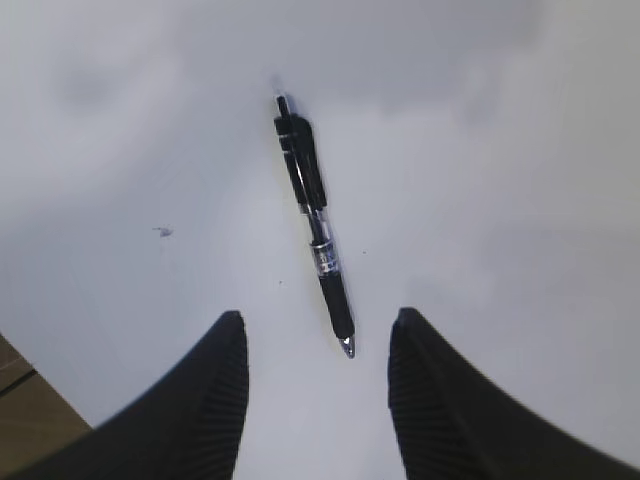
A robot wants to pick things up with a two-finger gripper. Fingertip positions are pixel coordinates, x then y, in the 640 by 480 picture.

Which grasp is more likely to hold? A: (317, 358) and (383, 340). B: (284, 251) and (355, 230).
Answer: B

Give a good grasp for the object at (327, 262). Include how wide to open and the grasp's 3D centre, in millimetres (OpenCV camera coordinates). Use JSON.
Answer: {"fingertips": [[273, 243], [361, 220]], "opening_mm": 47, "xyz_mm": [-2, 6, 250]}

